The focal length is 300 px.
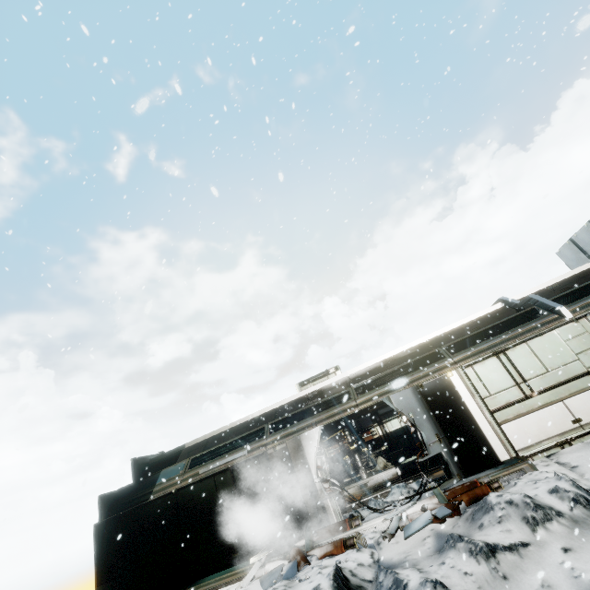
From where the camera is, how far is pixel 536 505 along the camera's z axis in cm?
532

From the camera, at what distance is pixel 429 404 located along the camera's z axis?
9422 mm

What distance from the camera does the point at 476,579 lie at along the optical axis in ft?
15.5

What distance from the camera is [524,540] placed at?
4.98 metres

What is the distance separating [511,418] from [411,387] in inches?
109

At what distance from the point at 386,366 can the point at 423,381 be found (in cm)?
251

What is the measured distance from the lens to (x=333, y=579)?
5.61 m

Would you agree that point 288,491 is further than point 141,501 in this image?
No

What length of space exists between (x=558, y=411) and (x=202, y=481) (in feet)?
37.4

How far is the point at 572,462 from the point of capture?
7.28 metres

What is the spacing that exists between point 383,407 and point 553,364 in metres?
9.88

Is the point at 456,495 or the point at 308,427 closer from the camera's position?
the point at 456,495

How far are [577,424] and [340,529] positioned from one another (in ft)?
23.4

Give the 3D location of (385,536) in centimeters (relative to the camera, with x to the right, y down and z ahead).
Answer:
(221, 588, 717)

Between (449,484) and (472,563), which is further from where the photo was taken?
(449,484)

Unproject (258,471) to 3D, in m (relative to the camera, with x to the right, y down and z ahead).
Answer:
(-1.24, 6.00, 10.02)

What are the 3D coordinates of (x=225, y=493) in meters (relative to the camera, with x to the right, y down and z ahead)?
(-2.38, 6.78, 10.07)

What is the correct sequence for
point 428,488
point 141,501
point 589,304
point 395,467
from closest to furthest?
point 428,488 < point 589,304 < point 141,501 < point 395,467

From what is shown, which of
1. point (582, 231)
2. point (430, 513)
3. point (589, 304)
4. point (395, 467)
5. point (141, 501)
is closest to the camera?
point (430, 513)

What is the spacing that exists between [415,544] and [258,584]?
14.1 ft

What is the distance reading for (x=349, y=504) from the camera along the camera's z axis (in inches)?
504

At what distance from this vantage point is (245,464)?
10227mm

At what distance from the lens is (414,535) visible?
7062mm
